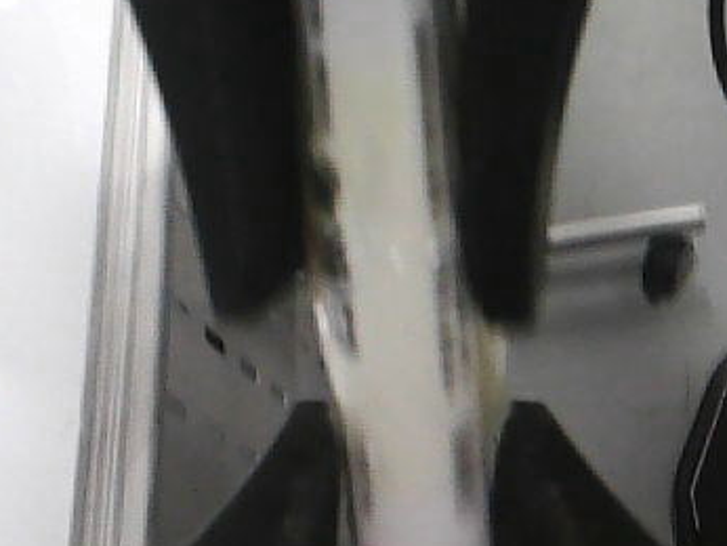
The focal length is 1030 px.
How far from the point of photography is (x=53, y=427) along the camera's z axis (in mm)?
256

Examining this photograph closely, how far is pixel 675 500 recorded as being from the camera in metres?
1.024

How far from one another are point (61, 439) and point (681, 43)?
115.3 cm

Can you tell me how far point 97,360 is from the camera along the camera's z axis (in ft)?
0.883

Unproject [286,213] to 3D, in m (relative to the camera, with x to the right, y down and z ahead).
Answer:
(-0.008, -0.006, 0.105)

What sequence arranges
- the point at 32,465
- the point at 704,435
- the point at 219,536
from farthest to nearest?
1. the point at 704,435
2. the point at 32,465
3. the point at 219,536

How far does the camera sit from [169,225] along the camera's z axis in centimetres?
29.4

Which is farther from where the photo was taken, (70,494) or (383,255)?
(70,494)

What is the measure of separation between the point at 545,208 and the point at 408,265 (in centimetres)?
1.5

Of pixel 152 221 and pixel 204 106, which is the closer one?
pixel 204 106

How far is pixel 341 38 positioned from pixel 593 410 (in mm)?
1067

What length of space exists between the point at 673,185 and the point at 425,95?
116.2cm

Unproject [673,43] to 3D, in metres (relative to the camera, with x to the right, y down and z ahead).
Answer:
(0.388, -0.287, 1.262)

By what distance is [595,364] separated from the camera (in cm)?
113.7

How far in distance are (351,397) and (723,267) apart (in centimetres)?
111.9

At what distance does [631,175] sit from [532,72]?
1.165 metres

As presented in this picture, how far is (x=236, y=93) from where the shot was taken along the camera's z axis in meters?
0.097

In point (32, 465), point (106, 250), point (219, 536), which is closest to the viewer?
point (219, 536)

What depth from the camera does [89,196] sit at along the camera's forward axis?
0.287 m

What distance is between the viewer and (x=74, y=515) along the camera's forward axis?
247 millimetres

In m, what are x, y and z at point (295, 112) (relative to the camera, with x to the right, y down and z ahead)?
(-0.007, -0.016, 0.101)

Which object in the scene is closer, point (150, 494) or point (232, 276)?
point (232, 276)

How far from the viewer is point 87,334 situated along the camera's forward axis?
0.271 m
